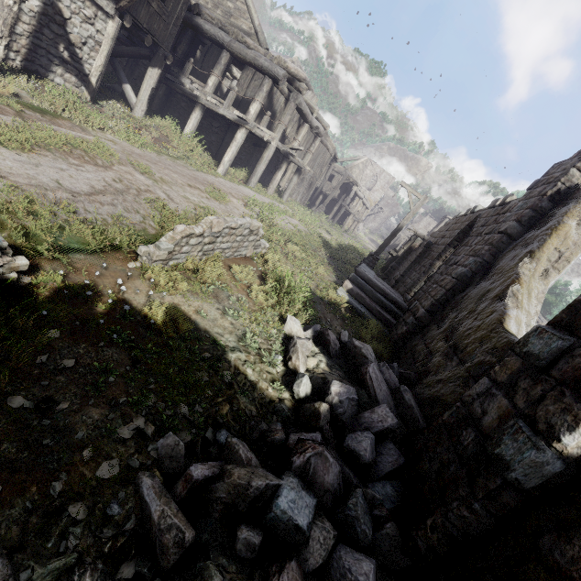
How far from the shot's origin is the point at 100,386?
2.82 metres

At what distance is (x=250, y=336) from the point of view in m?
4.75

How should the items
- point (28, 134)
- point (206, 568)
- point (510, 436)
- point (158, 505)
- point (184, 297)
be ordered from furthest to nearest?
1. point (28, 134)
2. point (184, 297)
3. point (510, 436)
4. point (158, 505)
5. point (206, 568)

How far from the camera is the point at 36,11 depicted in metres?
7.51

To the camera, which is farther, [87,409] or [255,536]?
[87,409]

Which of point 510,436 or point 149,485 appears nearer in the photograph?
point 149,485

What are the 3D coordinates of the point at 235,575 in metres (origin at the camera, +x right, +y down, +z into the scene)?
(-0.39, 2.03, 2.09)

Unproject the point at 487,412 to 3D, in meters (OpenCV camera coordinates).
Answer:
(2.10, 1.30, 3.13)

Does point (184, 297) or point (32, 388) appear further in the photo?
point (184, 297)

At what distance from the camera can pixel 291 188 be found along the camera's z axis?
19148 millimetres

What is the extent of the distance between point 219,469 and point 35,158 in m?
5.55

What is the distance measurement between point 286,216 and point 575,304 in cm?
1208

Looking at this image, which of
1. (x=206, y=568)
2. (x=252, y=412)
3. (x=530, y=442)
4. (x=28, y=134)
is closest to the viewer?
(x=206, y=568)

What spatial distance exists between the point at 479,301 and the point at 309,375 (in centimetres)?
405

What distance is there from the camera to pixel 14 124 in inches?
205

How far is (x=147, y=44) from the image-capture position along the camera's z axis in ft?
33.4

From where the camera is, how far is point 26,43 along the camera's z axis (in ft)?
25.4

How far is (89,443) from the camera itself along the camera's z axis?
2.44 meters

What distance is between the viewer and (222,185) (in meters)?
10.7

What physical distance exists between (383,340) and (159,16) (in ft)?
43.0

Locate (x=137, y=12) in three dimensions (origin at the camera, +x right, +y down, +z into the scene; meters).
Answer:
(-4.94, -8.96, 9.42)

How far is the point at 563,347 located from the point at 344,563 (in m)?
2.79

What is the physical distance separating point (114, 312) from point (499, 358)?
5233mm
